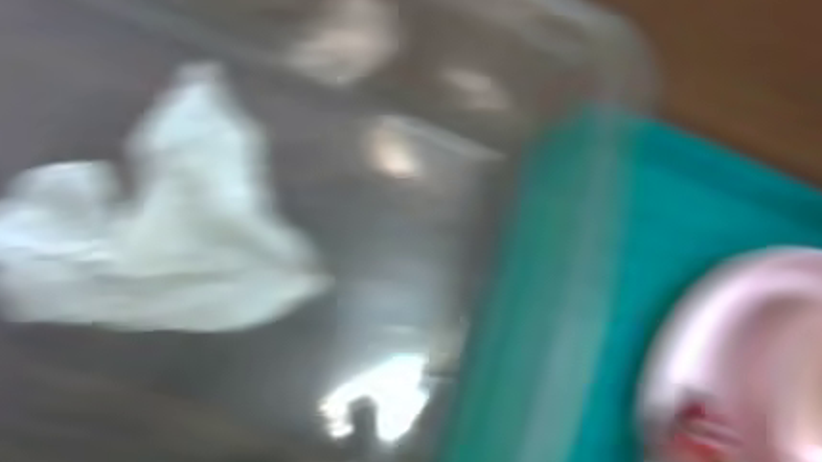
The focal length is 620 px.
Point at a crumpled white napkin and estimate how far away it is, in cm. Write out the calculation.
Pixel: (137, 250)
Edges: (27, 321), (269, 169)
Size in pixels = √((269 - 27)² + (321 - 169)²) = 286 px
Real size ≈ 10.0 cm
Depth = focal length × real size / size in pixels = 620 × 10.0 / 286 = 21.7 cm
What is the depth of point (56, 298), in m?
0.203
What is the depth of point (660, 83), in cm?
31.6
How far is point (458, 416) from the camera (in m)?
0.258
